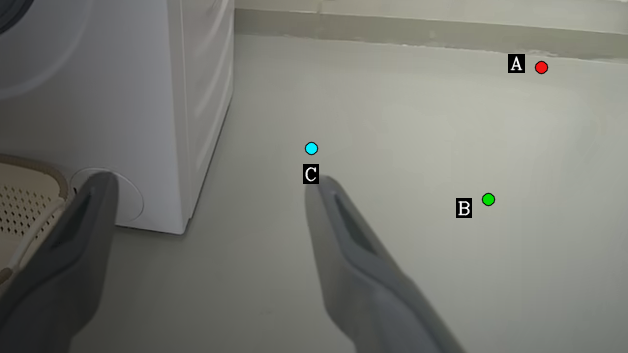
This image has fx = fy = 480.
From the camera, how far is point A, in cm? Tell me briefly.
119.3 cm.
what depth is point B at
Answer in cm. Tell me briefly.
Maybe 79.8 cm.
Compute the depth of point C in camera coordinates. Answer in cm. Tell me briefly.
Close to 85.1 cm.
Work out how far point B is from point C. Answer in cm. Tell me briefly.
Roughly 27.5 cm.
